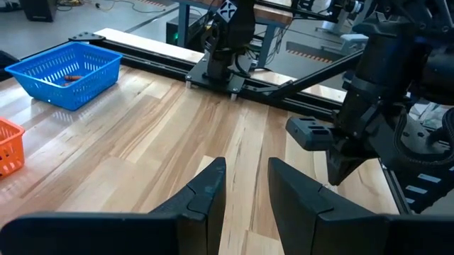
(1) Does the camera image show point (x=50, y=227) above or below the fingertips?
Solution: Below
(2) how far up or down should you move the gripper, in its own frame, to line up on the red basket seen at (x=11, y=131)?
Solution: Down 1.7 inches
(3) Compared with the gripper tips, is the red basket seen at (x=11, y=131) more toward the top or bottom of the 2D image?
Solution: Top
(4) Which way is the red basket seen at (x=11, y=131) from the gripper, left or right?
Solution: Left
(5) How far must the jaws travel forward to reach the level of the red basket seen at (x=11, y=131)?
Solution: 6.5 inches
